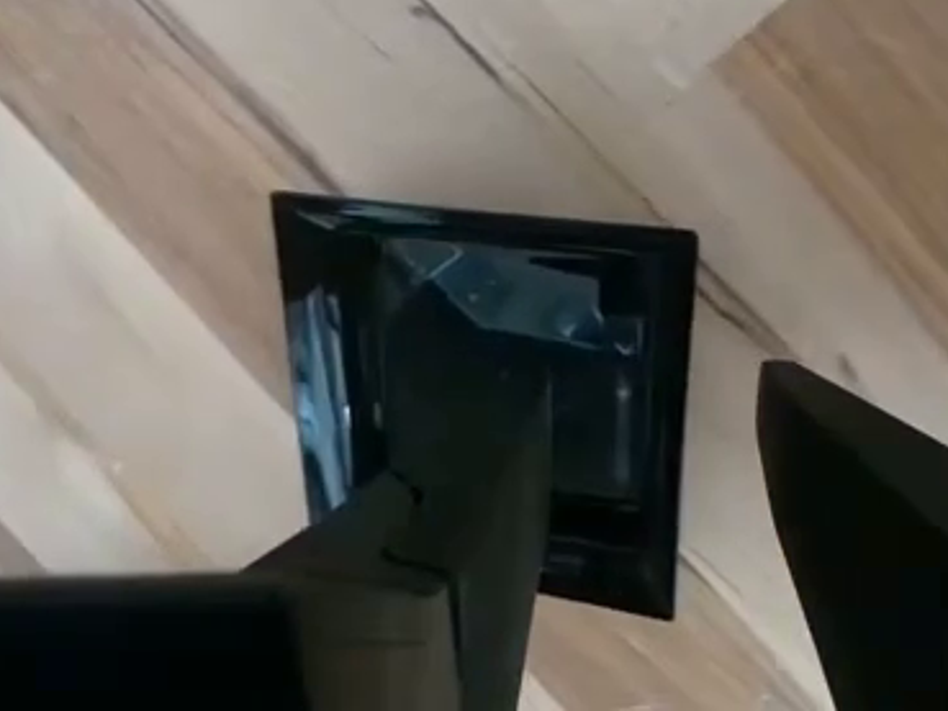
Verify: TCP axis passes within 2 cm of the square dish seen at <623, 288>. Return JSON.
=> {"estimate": true}
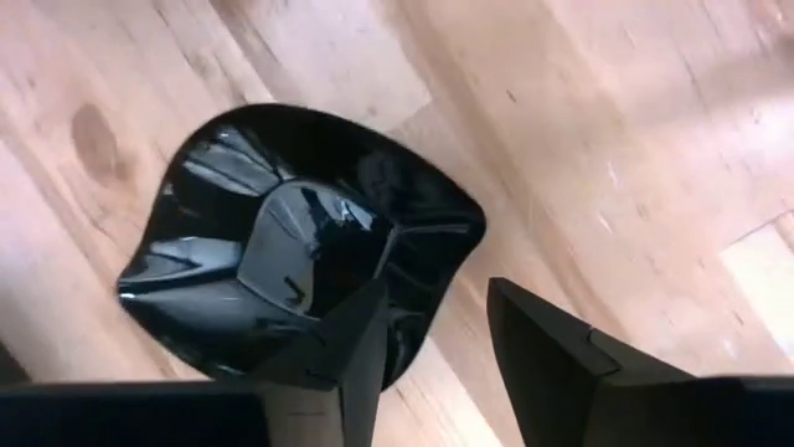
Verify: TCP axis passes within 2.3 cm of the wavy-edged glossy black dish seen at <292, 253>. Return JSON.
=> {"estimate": false}
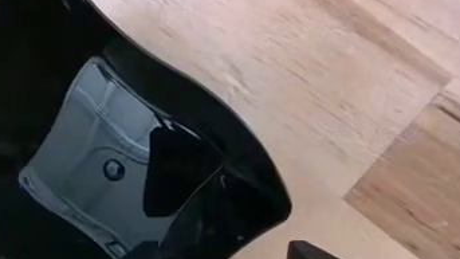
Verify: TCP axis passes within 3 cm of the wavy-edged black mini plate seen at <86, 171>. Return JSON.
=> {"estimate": false}
